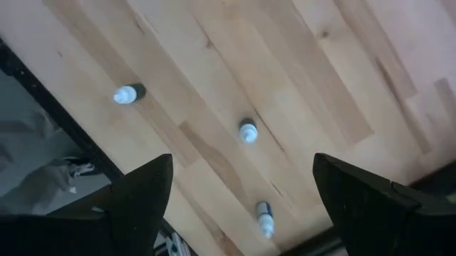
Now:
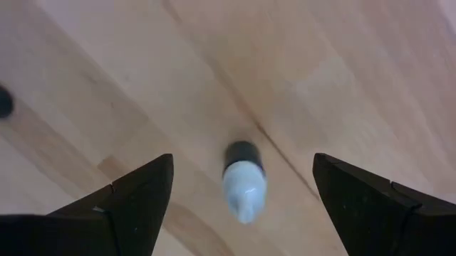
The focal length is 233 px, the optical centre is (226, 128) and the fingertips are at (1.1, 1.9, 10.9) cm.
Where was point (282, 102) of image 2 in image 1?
[267, 101]
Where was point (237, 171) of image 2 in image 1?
[244, 130]
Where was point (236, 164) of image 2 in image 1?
[244, 127]
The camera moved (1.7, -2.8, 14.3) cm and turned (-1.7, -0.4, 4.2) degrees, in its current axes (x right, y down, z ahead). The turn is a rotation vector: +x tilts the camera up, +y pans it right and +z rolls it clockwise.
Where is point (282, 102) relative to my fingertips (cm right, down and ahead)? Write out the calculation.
In image 1: (267, 101)
Lens distortion: small
Without the rotation = (267, 101) rotated by (1.7, 0.4, -4.2) degrees = (266, 91)
Disparity in x = 266 - 282 = -16 px
Pixels from centre = 266 - 226 = 40 px
Depth = (focal length · move right - pixels from centre · move ahead) / disparity = (233 · 1.7 - 40 · 14.3) / (-16) = (396.1 - 572) / (-16) = -175.9 / (-16) = 11.0 cm
Right of the camera = (x - centre x) · depth / focal length = (282 - 226) · 11.0 / 233 = 2.6 cm
Down from the camera = (y - centre y) · depth / focal length = (102 - 128) · 11.0 / 233 = -1.2 cm
Offset = (right, down, depth) - fingertips = (2.6, -1.2, 11.0) - (1.1, 1.9, 10.9) = (1.5, -3.1, 0.1) cm
If I closed now, would that point be between the fingertips? no
